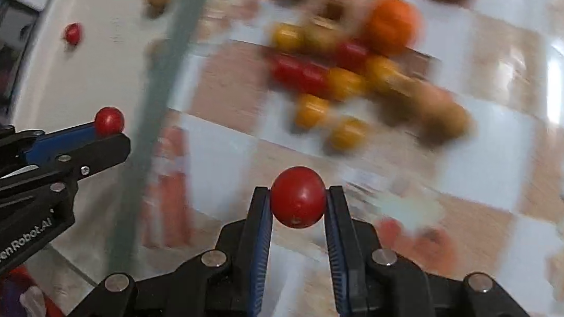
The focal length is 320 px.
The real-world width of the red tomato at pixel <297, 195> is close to 2.0 cm.
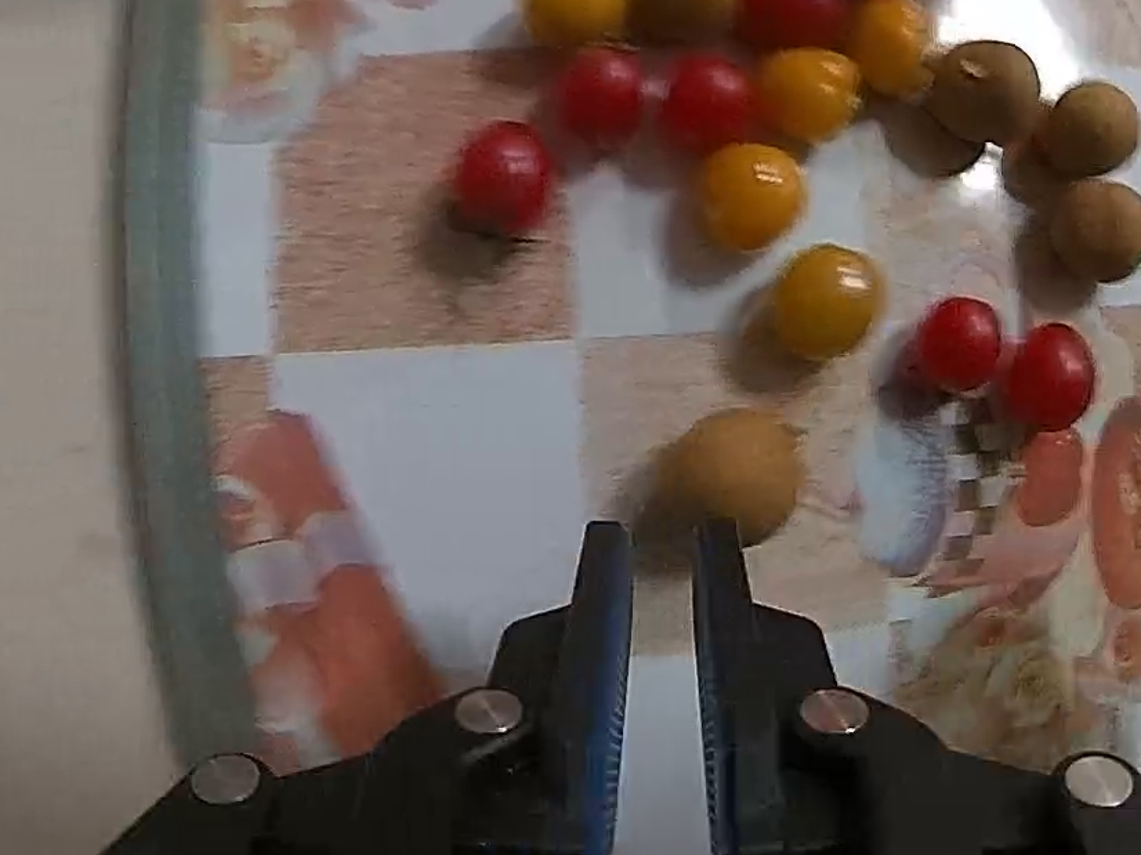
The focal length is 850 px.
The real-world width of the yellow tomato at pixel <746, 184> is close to 2.1 cm.
